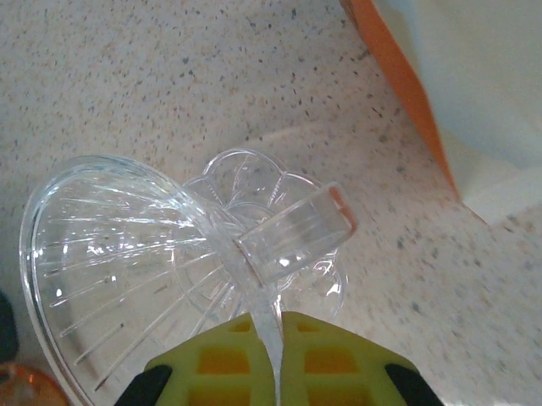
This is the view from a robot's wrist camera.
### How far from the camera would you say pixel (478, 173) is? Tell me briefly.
Measured from the camera, pixel (478, 173) is 0.139 meters away.

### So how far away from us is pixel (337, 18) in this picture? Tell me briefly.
The z-distance from the camera to pixel (337, 18) is 0.171 meters.

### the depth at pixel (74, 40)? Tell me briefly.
Pixel (74, 40) sits 0.241 meters from the camera.

